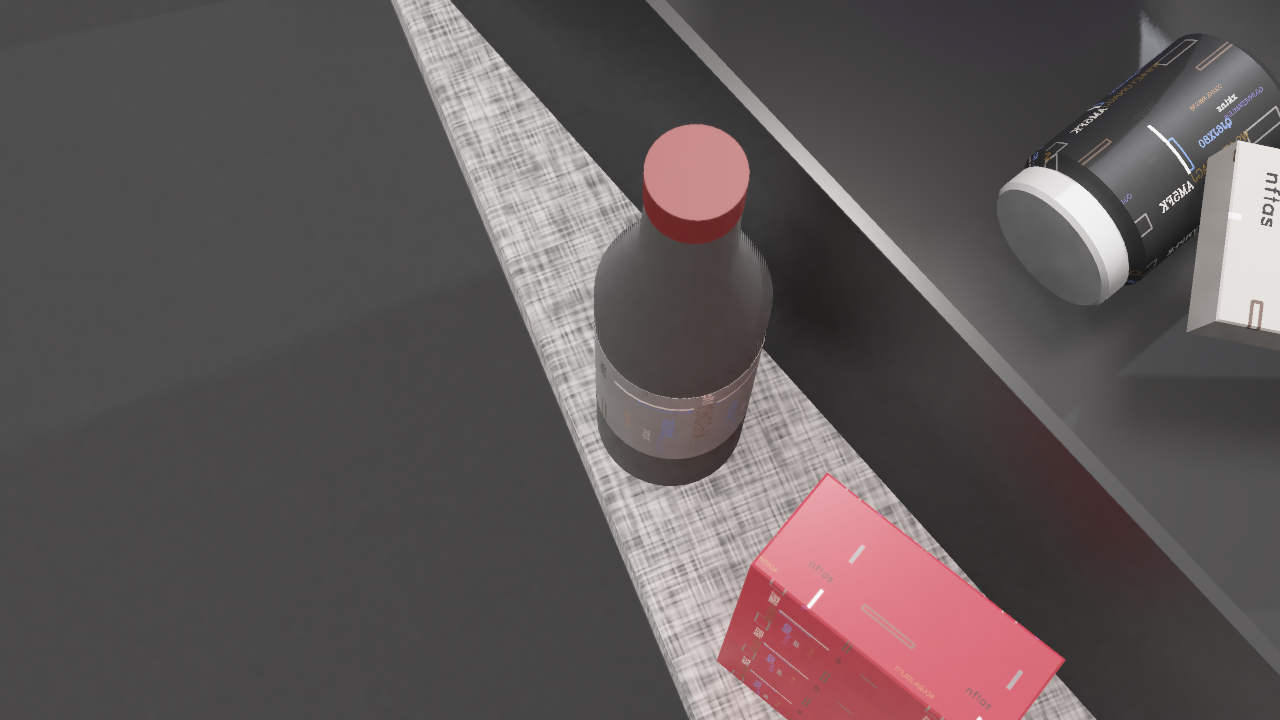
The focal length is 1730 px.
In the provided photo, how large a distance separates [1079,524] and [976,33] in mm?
286

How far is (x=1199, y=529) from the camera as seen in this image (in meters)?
0.69

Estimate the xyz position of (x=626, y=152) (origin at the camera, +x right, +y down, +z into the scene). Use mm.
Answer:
(-5, -84, 700)

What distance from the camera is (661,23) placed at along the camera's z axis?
0.58 meters

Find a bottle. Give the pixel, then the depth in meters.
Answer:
(681,314), 0.543 meters

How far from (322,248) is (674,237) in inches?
42.14

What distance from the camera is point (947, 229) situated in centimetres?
73.4

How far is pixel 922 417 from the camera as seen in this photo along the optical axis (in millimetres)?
615

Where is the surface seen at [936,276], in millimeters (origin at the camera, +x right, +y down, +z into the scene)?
(125, -35, 727)

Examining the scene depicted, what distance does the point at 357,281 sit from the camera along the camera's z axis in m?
1.52

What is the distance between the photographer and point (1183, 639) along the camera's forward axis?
1.800 ft

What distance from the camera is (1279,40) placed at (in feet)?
2.52

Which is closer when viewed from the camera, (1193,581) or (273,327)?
(1193,581)

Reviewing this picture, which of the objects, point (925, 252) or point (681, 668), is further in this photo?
point (925, 252)

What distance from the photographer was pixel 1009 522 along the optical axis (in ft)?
2.00

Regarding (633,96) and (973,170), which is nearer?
(633,96)

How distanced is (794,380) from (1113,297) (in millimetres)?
140

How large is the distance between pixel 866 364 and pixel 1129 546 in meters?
0.13
